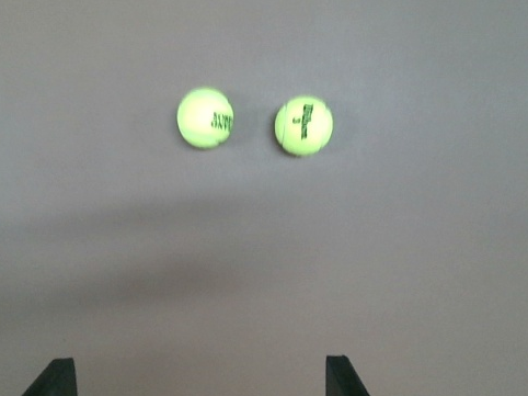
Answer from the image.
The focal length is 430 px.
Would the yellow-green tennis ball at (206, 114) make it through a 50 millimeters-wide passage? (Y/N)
N

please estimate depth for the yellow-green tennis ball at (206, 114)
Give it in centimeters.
It's roughly 48.5 centimeters from the lens.

